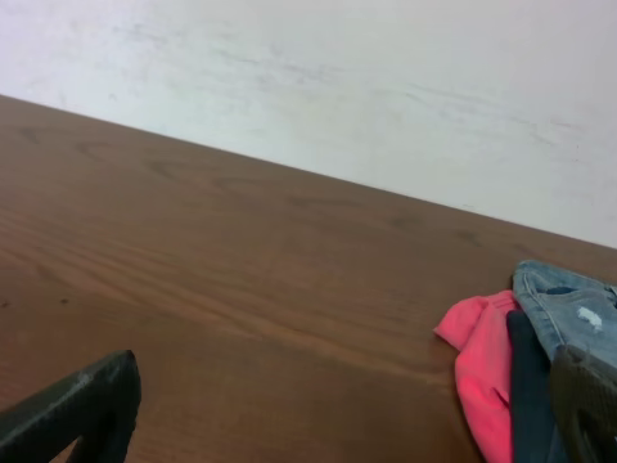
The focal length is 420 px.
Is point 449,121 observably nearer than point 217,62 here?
Yes

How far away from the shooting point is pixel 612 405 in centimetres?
7.0

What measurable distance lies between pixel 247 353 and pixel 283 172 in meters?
0.344

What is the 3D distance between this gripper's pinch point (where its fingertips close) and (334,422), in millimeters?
207

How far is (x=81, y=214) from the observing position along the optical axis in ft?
1.478

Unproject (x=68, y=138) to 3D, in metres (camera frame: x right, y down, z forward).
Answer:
(-0.335, -0.131, 0.608)

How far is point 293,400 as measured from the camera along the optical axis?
29.0cm

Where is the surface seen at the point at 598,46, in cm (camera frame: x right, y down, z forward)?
(35.0, -22.3, 47.2)

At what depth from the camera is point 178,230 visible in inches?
17.72

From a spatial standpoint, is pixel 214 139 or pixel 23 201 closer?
pixel 23 201

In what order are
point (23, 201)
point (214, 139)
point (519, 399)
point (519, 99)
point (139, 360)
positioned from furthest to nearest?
point (214, 139)
point (519, 99)
point (23, 201)
point (139, 360)
point (519, 399)

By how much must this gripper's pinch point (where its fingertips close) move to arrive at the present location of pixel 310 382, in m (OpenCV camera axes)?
(-0.005, 0.075, 0.210)

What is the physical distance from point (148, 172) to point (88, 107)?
0.227 metres

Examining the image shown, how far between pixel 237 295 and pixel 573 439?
0.317 metres

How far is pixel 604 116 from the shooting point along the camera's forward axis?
1.645 feet

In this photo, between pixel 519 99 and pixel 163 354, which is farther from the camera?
pixel 519 99

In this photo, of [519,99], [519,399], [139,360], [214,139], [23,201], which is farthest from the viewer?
[214,139]

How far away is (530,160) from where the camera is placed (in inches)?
21.56

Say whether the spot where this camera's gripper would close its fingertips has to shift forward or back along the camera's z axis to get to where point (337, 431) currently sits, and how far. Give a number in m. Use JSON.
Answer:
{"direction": "forward", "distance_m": 0.179}

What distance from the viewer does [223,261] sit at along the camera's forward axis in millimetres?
415

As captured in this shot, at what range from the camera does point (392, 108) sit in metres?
0.564

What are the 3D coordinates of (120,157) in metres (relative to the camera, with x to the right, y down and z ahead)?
(-0.252, -0.100, 0.580)

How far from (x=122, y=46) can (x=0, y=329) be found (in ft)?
1.526

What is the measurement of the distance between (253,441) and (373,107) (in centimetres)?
44.9

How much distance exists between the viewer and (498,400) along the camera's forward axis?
0.273 meters

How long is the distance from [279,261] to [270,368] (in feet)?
0.450

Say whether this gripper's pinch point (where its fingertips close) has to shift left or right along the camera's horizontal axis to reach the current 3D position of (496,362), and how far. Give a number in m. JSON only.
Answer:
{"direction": "right", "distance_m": 0.135}
